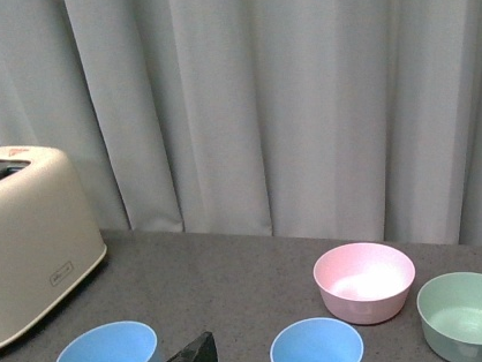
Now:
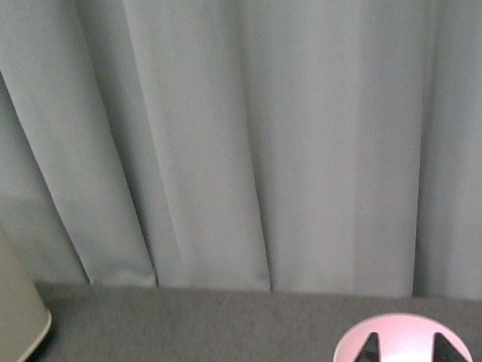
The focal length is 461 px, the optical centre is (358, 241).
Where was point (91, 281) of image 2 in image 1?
[133, 228]
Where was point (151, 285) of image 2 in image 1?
[179, 230]
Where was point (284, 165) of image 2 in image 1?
[283, 133]
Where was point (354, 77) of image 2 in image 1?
[332, 66]
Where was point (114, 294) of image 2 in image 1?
[151, 237]
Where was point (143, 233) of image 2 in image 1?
[175, 189]
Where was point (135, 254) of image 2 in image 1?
[168, 205]
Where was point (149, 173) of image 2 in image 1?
[182, 140]
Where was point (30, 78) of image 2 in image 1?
[102, 66]
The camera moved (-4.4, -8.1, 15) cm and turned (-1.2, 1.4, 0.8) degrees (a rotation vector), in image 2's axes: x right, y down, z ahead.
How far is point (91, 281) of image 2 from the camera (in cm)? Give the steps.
Same point in image 1: (133, 228)
Lens distortion: small
With the camera's turn undone = (133, 228) rotated by (1.2, -1.4, -0.8) degrees = (118, 221)
Shift in y = 221 - 281 = -60 px
Pixels from centre = 221 - 241 = -20 px
Depth = (focal length * move down - pixels from centre * move ahead) / shift = (461 * (-8.1) - (-20) * 15) / (-60) = (-3734.1 - (-300)) / (-60) = -3434.1 / (-60) = 57.2 cm
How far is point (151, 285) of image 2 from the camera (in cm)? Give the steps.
Same point in image 1: (179, 230)
Lens distortion: small
With the camera's turn undone = (179, 230) rotated by (1.2, -1.4, -0.8) degrees = (166, 223)
Shift in y = 223 - 285 = -62 px
Pixels from centre = 223 - 241 = -18 px
Depth = (focal length * move down - pixels from centre * move ahead) / shift = (461 * (-8.1) - (-18) * 15) / (-62) = (-3734.1 - (-270)) / (-62) = -3464.1 / (-62) = 55.9 cm
